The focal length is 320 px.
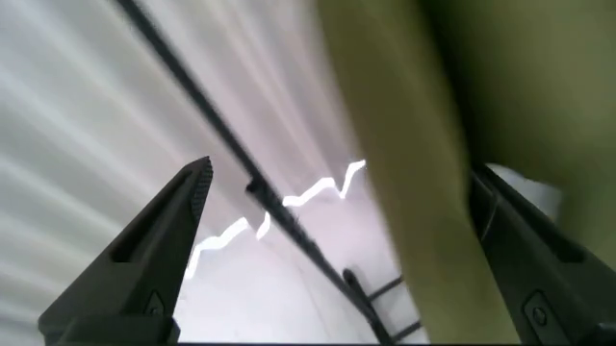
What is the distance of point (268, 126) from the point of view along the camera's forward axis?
1134mm

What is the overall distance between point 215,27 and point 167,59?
0.619 meters

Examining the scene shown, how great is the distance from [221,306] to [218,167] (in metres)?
0.548

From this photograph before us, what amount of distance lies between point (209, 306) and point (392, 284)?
726 mm

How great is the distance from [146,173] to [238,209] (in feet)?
1.280

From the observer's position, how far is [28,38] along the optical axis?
0.738 m

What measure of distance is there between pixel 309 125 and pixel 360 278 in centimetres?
59.3

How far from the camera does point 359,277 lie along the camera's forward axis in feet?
3.546

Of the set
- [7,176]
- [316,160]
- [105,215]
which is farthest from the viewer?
[316,160]

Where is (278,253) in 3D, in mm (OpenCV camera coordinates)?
(-115, 323, 1284)

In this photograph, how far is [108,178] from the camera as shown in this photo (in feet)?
3.321

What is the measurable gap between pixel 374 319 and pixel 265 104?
78.8 centimetres

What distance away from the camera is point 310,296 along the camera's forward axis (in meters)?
1.106

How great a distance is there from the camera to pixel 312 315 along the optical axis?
3.465 feet

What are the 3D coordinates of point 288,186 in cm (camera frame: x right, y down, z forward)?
(-7.8, 5.0, 134.2)

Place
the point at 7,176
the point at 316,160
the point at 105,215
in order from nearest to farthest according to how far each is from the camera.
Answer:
the point at 7,176
the point at 105,215
the point at 316,160

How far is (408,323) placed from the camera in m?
0.929

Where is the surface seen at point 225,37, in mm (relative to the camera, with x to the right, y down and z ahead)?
(-237, -406, 902)

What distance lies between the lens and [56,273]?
1115mm

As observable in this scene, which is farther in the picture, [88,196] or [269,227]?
[269,227]

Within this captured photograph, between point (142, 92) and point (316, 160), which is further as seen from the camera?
point (316, 160)

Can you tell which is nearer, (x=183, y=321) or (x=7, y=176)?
(x=7, y=176)

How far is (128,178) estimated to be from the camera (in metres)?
1.041
